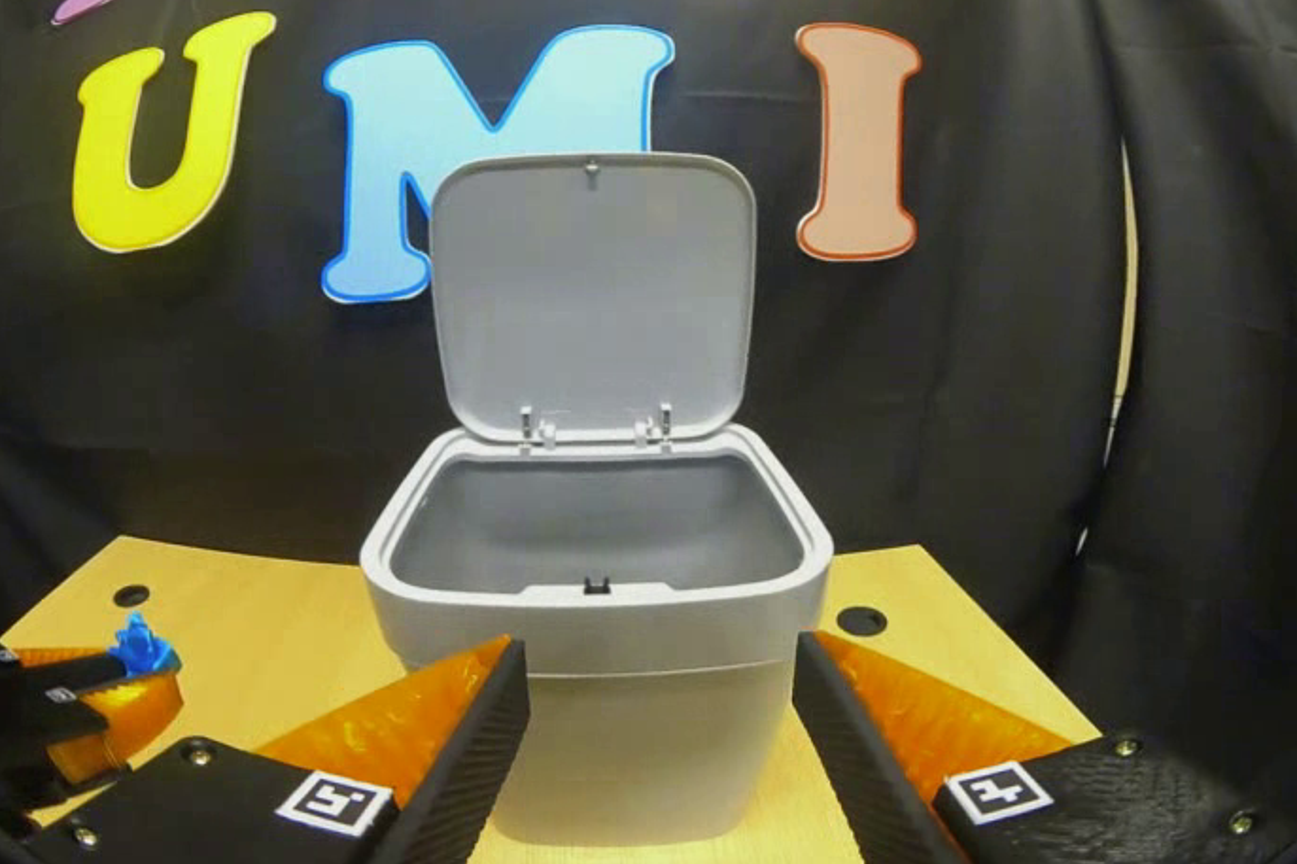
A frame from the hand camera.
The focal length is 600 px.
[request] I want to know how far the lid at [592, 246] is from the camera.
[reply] around 0.336 metres
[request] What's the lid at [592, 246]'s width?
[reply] around 0.192 metres
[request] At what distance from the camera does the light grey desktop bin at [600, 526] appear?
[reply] around 0.411 metres
